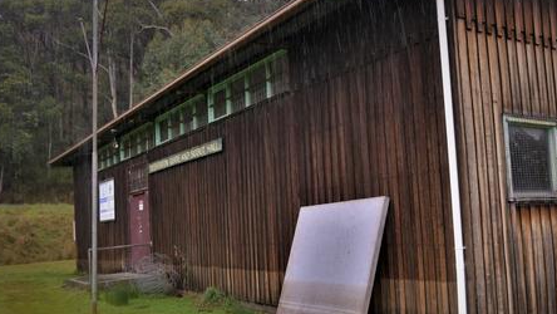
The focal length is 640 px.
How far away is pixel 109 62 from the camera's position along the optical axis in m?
50.4

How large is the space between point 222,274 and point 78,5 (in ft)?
160

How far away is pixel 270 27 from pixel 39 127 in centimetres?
4788

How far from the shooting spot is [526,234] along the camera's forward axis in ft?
21.4

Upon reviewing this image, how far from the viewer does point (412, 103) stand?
6953 mm

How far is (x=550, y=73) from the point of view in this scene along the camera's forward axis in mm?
7057

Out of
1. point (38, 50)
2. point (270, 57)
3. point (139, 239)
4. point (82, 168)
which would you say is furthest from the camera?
point (38, 50)

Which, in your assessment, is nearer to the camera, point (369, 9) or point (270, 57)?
point (369, 9)

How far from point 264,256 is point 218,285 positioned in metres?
2.03

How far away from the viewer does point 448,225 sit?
6383mm

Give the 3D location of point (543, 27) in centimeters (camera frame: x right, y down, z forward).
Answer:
(302, -148, 714)

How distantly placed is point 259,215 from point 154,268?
4.68 meters

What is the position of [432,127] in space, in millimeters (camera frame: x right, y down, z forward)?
(1615, -310, 6650)

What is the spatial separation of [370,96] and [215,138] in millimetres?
4825

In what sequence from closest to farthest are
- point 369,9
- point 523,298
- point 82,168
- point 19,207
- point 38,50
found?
point 523,298 < point 369,9 < point 82,168 < point 19,207 < point 38,50

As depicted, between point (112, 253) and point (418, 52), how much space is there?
13.8m

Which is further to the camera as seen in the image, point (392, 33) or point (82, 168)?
point (82, 168)

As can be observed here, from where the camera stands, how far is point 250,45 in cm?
986

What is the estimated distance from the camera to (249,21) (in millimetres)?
43870

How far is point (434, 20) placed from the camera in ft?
21.7

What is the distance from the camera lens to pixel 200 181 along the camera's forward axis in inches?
492

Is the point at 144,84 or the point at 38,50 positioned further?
the point at 38,50

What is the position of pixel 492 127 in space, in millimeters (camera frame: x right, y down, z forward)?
(2202, -304, 6487)
